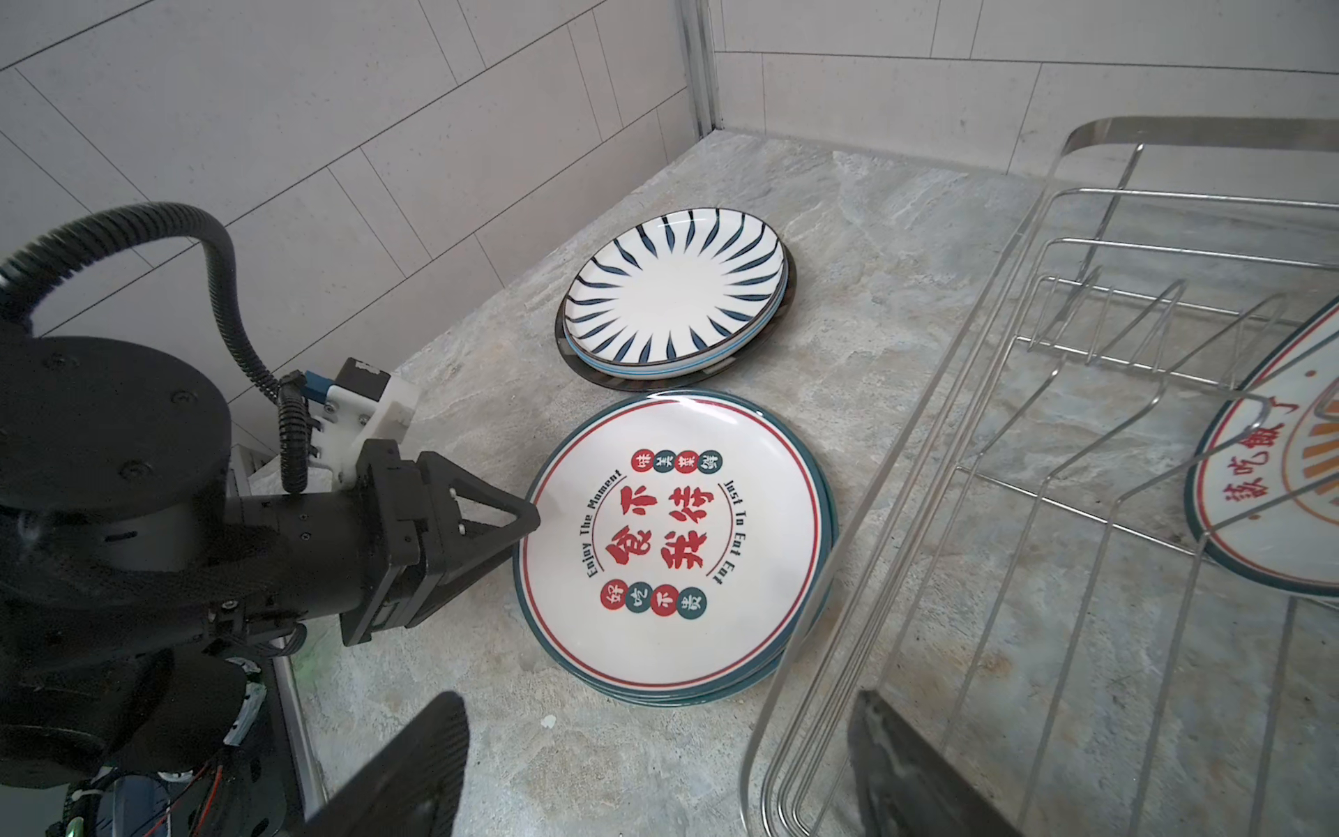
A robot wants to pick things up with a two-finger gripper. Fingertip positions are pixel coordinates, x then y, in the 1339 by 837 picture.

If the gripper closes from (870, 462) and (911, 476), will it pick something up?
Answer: No

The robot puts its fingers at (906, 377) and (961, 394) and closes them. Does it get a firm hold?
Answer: Yes

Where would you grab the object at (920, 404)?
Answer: [[914, 377], [955, 389]]

